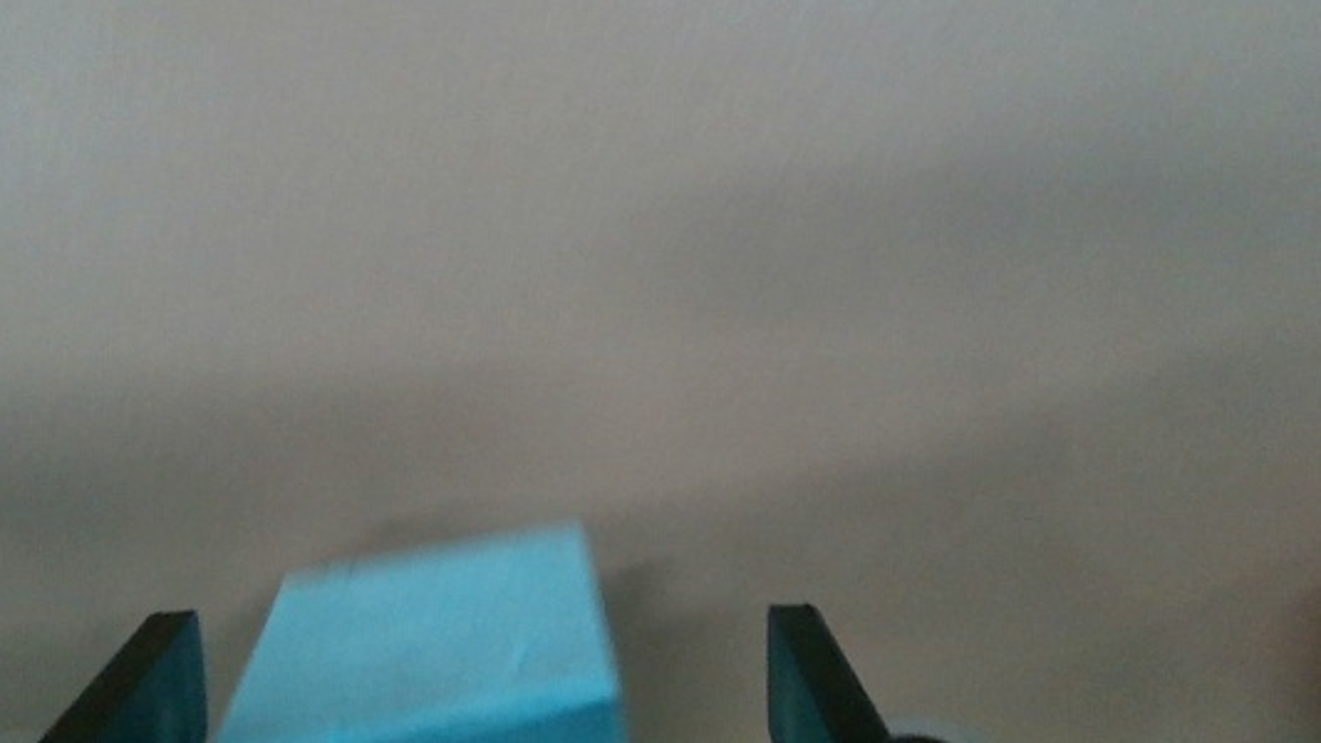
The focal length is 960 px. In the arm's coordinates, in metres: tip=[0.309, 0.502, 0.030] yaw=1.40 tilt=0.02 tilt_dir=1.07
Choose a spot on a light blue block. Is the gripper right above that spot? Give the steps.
Light blue block: at (425, 689)
Spot straight below the gripper: (490, 620)
Offset right in the image ≈ -0.008 m
Offset up in the image ≈ 0.003 m
Image right, in the arm's axes = (cos(yaw), sin(yaw)) = (cos(1.40), sin(1.40)) = (0.170, 0.985)
Image up, in the arm's axes = (-sin(yaw), cos(yaw)) = (-0.985, 0.170)
Move = offset right · image right + offset up · image up = -0.008 · (0.170, 0.985) + 0.003 · (-0.985, 0.170) = (-0.004, -0.007) m
New position = tip + move = (0.309, 0.502) + (-0.004, -0.007) = (0.305, 0.495) m
Length of the move = √((-0.004)² + (-0.007)²) = 0.008 m
Lined up (within 0.02 m)? 0.008 < 0.02, so yes
